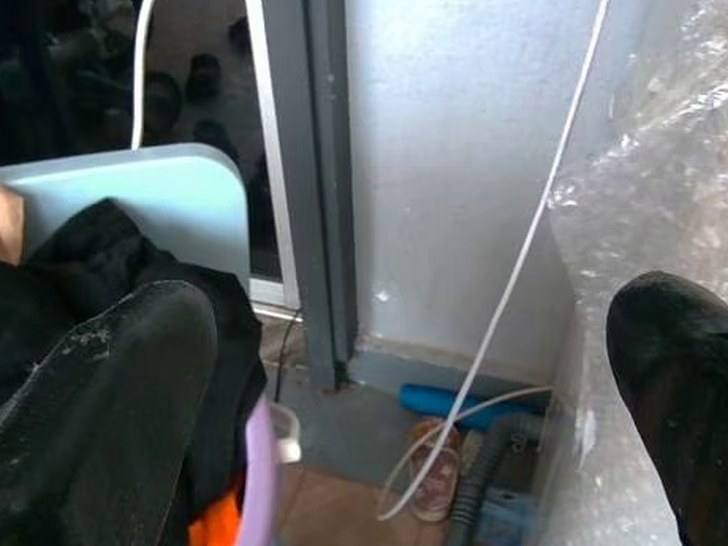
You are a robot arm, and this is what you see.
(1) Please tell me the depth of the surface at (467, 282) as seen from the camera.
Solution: 94.9 centimeters.
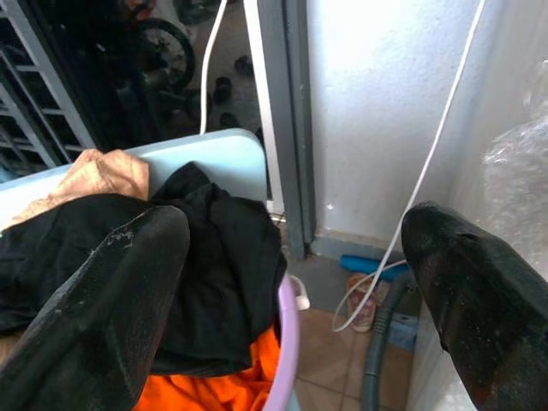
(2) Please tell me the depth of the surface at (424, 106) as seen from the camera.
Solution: 72.3 centimeters.
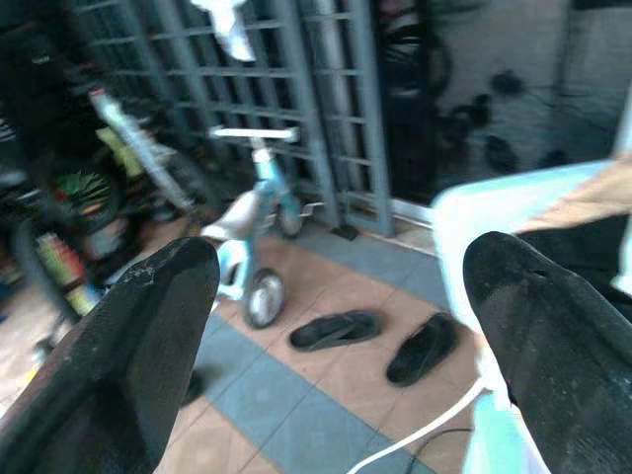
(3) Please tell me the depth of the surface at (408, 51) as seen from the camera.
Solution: 103.8 centimeters.
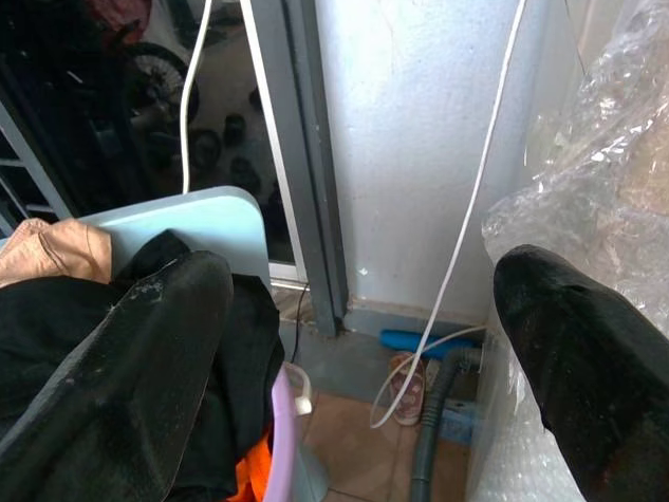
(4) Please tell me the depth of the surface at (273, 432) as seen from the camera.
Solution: 31.1 centimeters.
